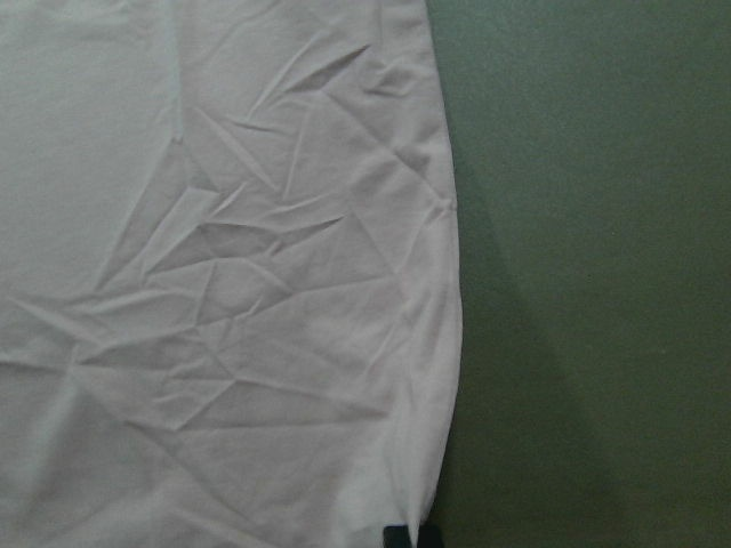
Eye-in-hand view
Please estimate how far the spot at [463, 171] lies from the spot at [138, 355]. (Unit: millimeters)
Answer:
154
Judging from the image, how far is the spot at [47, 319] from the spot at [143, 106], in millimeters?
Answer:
103
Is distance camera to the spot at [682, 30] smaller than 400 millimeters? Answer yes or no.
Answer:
yes
